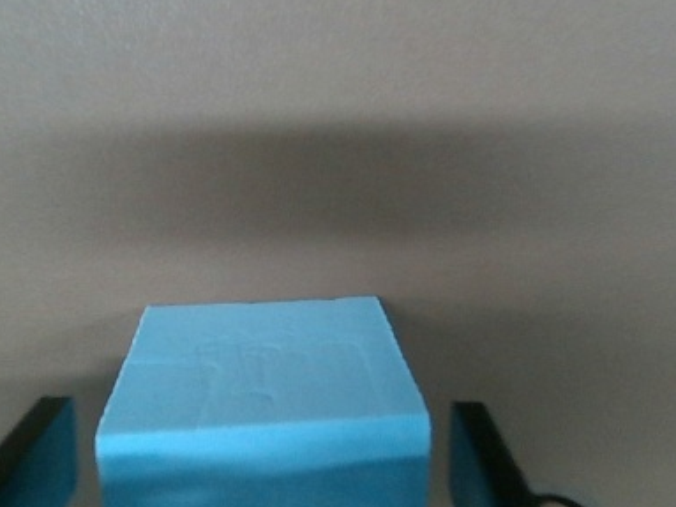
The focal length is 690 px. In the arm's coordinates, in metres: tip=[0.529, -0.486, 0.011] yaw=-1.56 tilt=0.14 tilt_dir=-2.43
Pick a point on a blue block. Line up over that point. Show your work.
Blue block: at (263, 442)
Spot straight below the gripper: (264, 418)
Gap right in the picture ≈ 0.000 m
Gap up in the picture ≈ 0.018 m, after correcting for the viewing angle (in raw pixels, the point is below the landing spot)
Picture right, in the arm's axes = (cos(yaw), sin(yaw)) = (cos(-1.56), sin(-1.56)) = (0.011, -1.000)
Picture up, in the arm's axes = (-sin(yaw), cos(yaw)) = (1.000, 0.011)
Move = gap right × picture right + gap up × picture up = 0.000 × (0.011, -1.000) + 0.018 × (1.000, 0.011) = (0.018, 0.000) m
Goal = tip + move = (0.529, -0.486) + (0.018, 0.000) = (0.547, -0.486) m
Length of the move = √(0.018² + 0.000²) = 0.018 m
Lined up already (within 0.02 m)? 0.018 < 0.02, so yes
